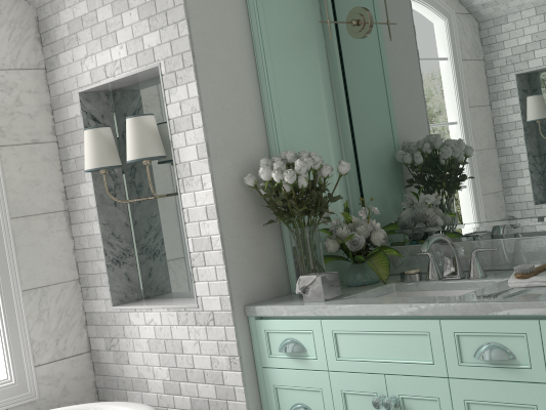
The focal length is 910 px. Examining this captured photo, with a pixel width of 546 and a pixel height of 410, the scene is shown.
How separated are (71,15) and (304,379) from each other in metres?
2.16

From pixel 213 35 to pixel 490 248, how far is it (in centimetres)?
151

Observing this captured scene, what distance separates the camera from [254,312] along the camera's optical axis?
3937 millimetres

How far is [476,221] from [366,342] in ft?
2.65

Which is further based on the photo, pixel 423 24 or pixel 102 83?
pixel 102 83

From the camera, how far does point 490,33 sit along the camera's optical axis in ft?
12.3

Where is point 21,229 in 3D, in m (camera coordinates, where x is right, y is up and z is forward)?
(-1.26, -0.12, 4.63)

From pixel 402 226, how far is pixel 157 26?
144cm

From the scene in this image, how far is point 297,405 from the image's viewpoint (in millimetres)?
3821

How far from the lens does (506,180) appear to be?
148 inches

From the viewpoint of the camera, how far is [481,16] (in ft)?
12.3

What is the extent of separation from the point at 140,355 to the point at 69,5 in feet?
5.79

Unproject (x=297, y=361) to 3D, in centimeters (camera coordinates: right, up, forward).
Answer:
(10, -65, 379)

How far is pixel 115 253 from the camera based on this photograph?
15.3 feet

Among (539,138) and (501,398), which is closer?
(501,398)

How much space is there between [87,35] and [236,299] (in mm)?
1534

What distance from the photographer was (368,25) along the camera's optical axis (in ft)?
13.7

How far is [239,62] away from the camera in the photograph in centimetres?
410

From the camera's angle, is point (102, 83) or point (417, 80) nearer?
point (417, 80)

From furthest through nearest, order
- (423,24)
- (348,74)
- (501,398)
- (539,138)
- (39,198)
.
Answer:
(39,198) > (348,74) > (423,24) > (539,138) > (501,398)

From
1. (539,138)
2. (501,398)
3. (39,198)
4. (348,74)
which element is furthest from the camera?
(39,198)

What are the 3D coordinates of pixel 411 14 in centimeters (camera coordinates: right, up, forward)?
(62, 85, 402)

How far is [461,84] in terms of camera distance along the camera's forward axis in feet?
12.7
